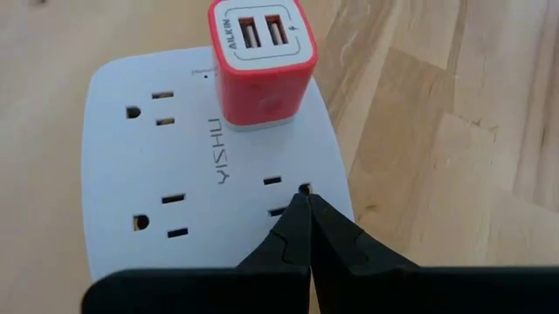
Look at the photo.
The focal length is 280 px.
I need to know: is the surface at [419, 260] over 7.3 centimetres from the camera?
Yes
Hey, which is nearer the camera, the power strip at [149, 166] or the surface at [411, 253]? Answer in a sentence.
Measured from the camera, the closer of the power strip at [149, 166] and the surface at [411, 253] is the power strip at [149, 166].
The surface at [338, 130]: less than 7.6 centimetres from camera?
No
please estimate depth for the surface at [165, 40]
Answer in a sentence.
The camera is separated from the surface at [165, 40] by 18.2 centimetres.
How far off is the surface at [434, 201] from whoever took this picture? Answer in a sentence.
The distance from the camera to the surface at [434, 201] is 17.8 centimetres.
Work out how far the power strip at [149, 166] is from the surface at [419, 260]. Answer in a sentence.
distance from the power strip at [149, 166] to the surface at [419, 260] is roughly 15.4 centimetres
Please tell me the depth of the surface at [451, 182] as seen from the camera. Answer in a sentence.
From where the picture was taken, the surface at [451, 182] is about 18.4 centimetres away.
